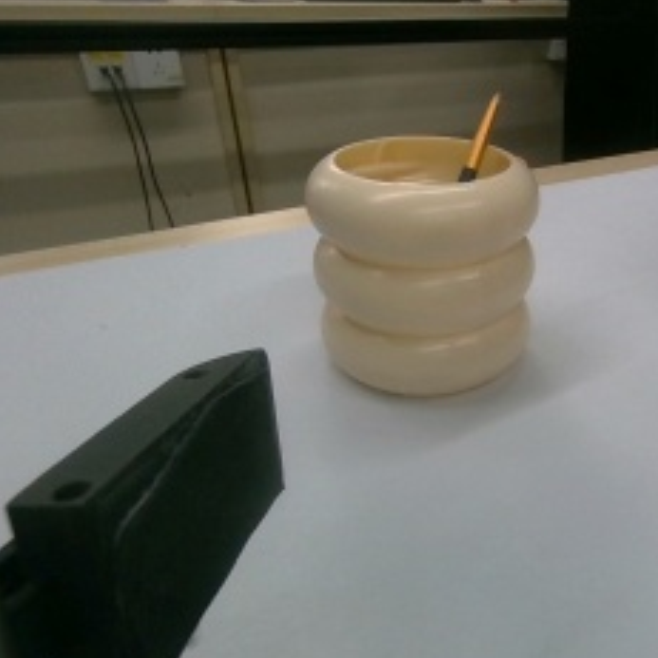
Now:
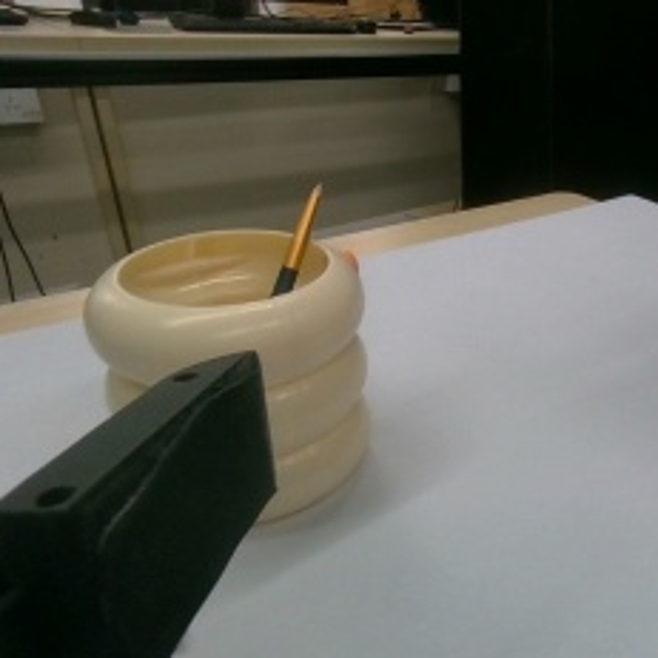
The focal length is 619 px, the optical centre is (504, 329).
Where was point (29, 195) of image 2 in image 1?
[170, 154]
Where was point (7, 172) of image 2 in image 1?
[153, 132]
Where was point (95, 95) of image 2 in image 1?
[227, 61]
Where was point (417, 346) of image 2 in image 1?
[557, 268]
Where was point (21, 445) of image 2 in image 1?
[226, 327]
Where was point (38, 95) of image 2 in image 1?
[180, 60]
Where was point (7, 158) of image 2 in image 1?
[153, 119]
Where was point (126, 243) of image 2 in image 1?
[246, 199]
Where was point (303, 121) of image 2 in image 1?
[410, 87]
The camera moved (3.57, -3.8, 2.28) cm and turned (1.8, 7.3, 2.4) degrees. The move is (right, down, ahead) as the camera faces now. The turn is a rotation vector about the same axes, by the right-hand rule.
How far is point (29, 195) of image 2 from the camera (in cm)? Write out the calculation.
In image 1: (170, 154)
Lens distortion: small
Corrected for the turn = (170, 154) rotated by (-1.8, -7.3, -2.4) degrees = (56, 178)
Disparity in x = 56 − 29 = 27 px
Pixels from centre = 56 − 504 = -448 px
Depth = (focal length × move right − pixels from centre × move ahead) ÷ disparity = (619 × 3.57 − (-448) × 2.28) ÷ 27 = (2209.83 − (-1021.44)) ÷ 27 = 3231.27 ÷ 27 = 119.7 cm
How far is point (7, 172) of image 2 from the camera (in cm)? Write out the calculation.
In image 1: (153, 132)
Lens distortion: too large to triangulate
Estimated depth ≈ 117.2 cm
